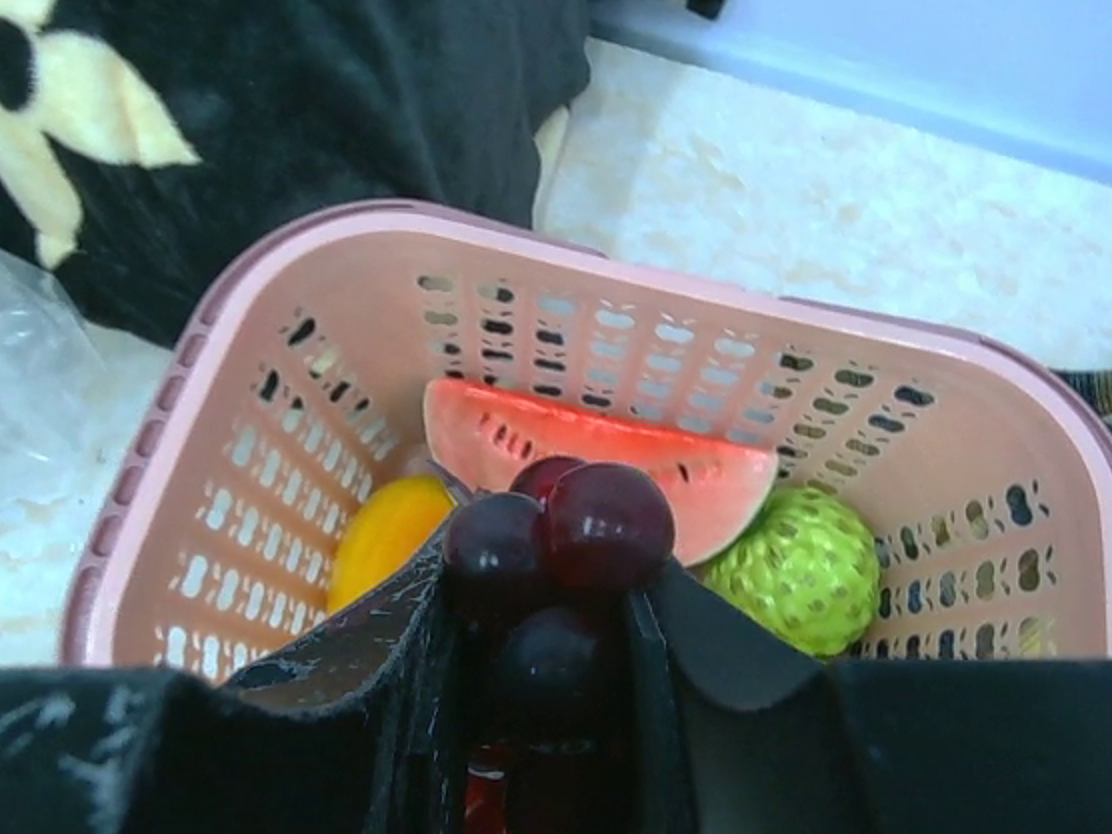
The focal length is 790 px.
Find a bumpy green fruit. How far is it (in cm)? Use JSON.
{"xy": [803, 573], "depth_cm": 31.2}
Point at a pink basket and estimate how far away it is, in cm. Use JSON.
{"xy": [999, 497], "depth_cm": 27.0}
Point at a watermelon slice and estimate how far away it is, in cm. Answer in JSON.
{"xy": [487, 433], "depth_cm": 33.4}
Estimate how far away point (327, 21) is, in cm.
30.4
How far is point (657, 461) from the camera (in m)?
0.325
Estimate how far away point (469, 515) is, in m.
0.117
